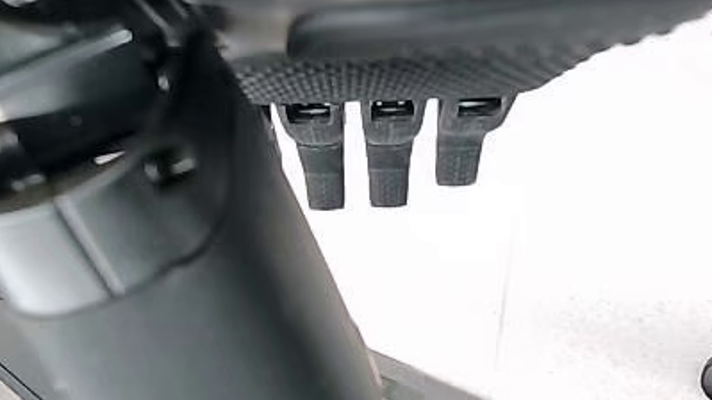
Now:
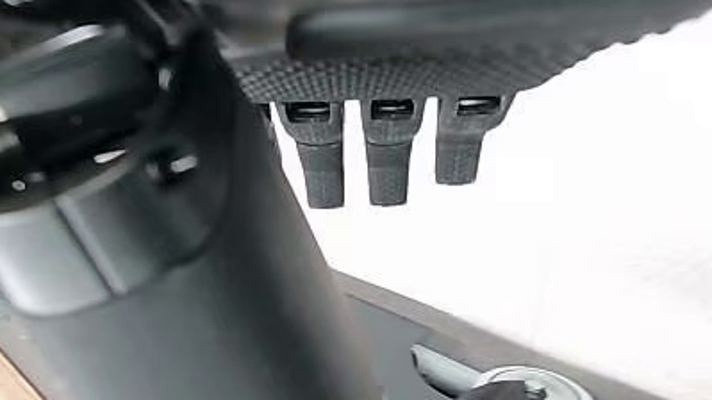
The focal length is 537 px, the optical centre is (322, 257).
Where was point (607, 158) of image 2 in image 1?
[552, 219]
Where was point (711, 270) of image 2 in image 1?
[650, 325]
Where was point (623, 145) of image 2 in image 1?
[566, 207]
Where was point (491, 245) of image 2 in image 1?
[450, 299]
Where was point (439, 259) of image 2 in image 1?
[402, 313]
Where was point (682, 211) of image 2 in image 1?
[621, 269]
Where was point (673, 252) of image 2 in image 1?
[615, 307]
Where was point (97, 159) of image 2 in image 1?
on the gripper
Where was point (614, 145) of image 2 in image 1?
[558, 207]
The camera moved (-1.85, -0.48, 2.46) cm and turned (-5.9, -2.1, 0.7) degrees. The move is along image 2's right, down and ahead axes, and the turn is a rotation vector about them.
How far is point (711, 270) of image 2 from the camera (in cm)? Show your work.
In image 1: (650, 325)
Lens distortion: small
With the camera's turn undone = (650, 325) rotated by (5.9, 2.1, -0.7) degrees = (676, 266)
Disparity in x = 676 − 711 = -35 px
Pixels from centre = 676 − 322 = 354 px
Depth = (focal length × move right − pixels from centre × move ahead) / disparity = (537 × (-1.85) − 354 × 2.46) / (-35) = (-993.45 − 870.84) / (-35) = -1864.29 / (-35) = 53.3 cm
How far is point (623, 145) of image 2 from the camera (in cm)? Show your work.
In image 1: (566, 207)
Lens distortion: small
With the camera's turn undone = (566, 207) rotated by (5.9, 2.1, -0.7) degrees = (593, 146)
Disparity in x = 593 − 623 = -30 px
Pixels from centre = 593 − 322 = 271 px
Depth = (focal length × move right − pixels from centre × move ahead) / disparity = (537 × (-1.85) − 271 × 2.46) / (-30) = (-993.45 − 666.66) / (-30) = -1660.11 / (-30) = 55.3 cm
